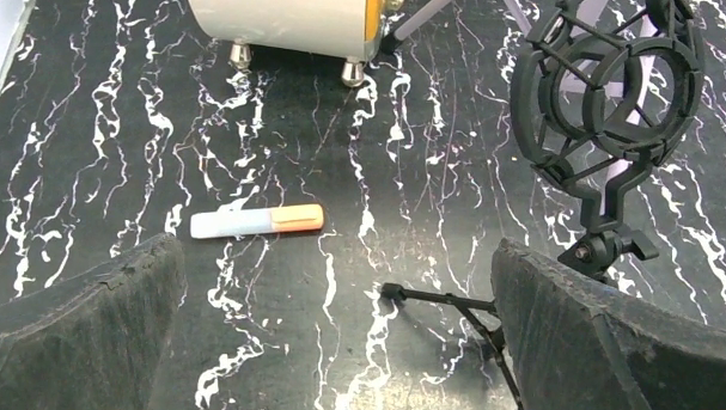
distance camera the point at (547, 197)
About 50.7 centimetres.
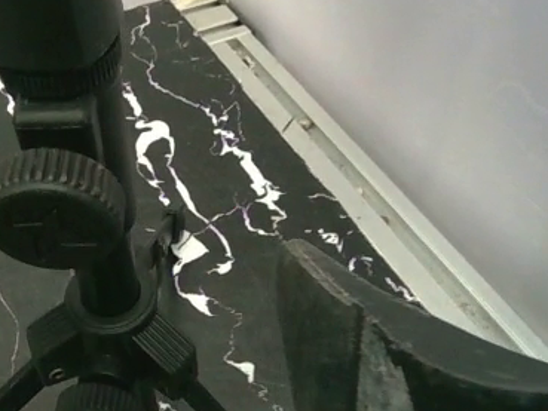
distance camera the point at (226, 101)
About 34.8 centimetres.
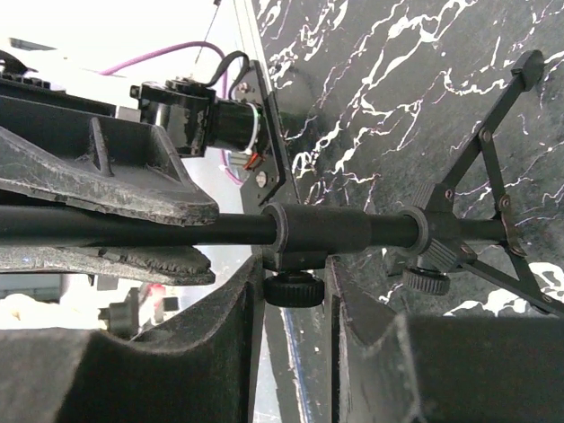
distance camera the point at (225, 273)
About 60.0 centimetres.
